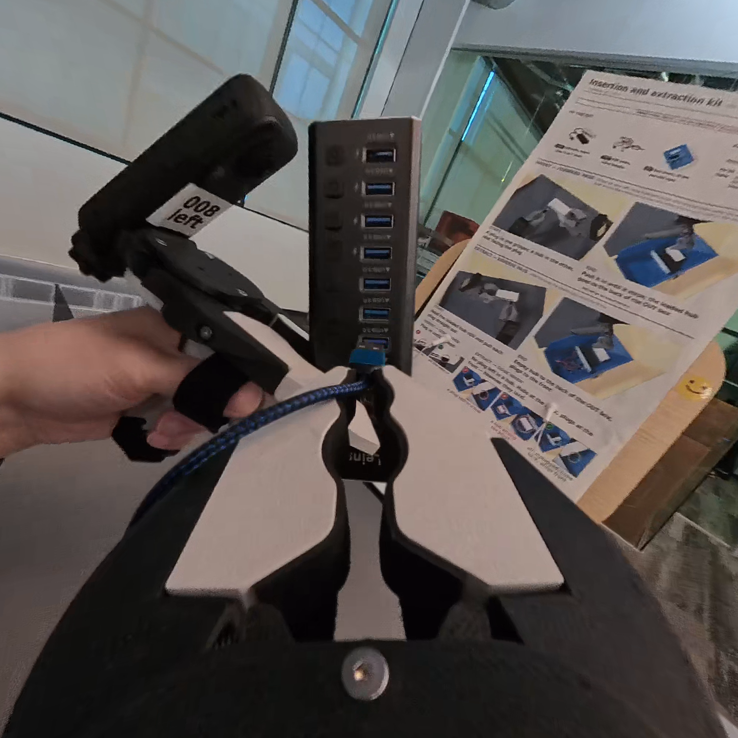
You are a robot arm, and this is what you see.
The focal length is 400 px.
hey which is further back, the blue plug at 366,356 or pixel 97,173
pixel 97,173
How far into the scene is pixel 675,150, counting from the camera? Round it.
0.4 metres
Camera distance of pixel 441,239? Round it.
3.9 metres
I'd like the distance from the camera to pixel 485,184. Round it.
4.9 metres
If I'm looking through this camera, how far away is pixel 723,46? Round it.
2.1 metres
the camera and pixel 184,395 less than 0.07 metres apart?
no
